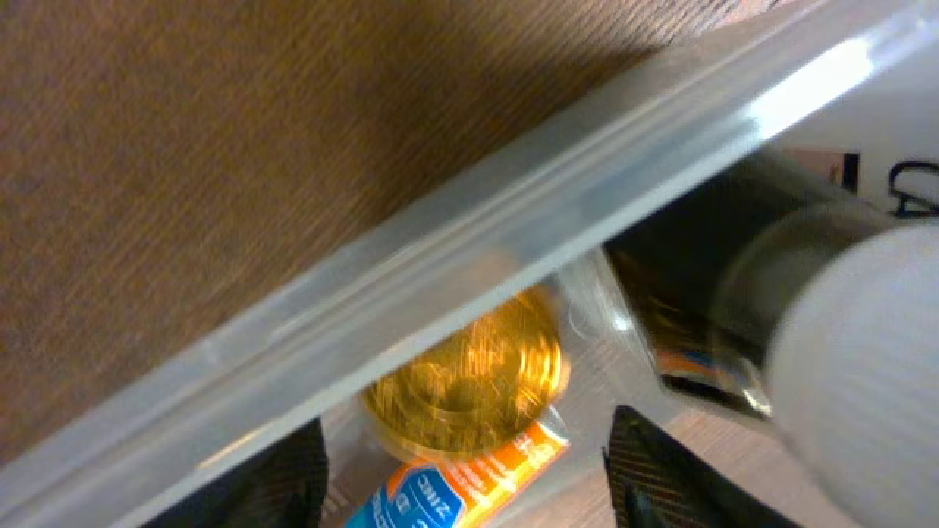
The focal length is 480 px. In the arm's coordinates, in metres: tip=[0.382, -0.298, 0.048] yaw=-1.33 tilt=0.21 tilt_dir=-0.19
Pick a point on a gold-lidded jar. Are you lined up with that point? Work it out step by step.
Gold-lidded jar: at (455, 404)
Going straight down, the gripper lands at: (454, 333)
Error right in the picture ≈ 0.001 m
Error up in the picture ≈ -0.023 m
Picture right, in the arm's axes = (cos(yaw), sin(yaw)) = (cos(-1.33), sin(-1.33)) = (0.238, -0.971)
Picture up, in the arm's axes = (-sin(yaw), cos(yaw)) = (0.971, 0.238)
Move = error right × picture right + error up × picture up = 0.001 × (0.238, -0.971) + (-0.023) × (0.971, 0.238) = (-0.022, -0.006) m
Target = tip + move = (0.382, -0.298) + (-0.022, -0.006) = (0.360, -0.304) m
Distance to move = √((-0.022)² + (-0.006)²) = 0.023 m
Lined up (within 0.02 m)? 0.023 ≥ 0.02, so no
